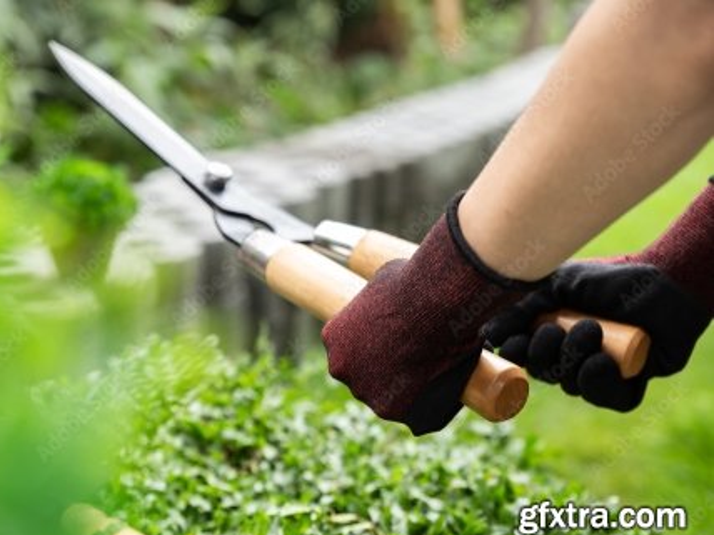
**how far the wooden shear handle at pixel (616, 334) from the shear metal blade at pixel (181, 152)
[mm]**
348 mm

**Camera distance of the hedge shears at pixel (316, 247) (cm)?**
140.7 cm

